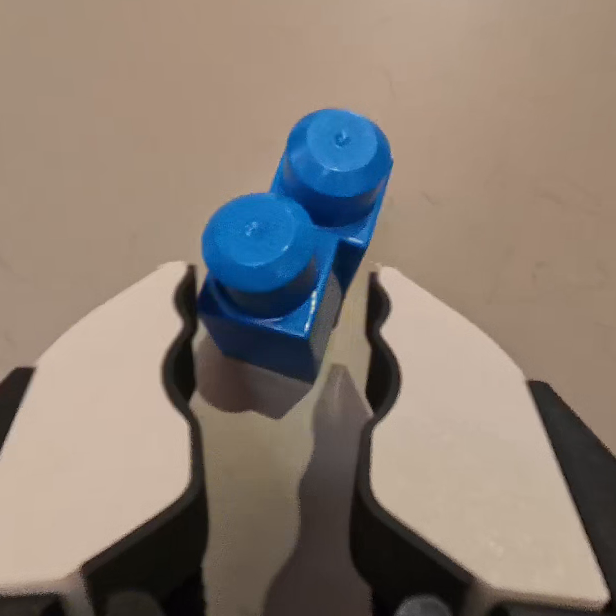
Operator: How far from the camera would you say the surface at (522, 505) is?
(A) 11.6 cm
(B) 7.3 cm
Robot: (B) 7.3 cm
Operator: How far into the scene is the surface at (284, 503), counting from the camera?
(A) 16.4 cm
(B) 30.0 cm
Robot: (A) 16.4 cm
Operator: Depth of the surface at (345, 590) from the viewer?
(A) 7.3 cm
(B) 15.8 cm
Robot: (B) 15.8 cm
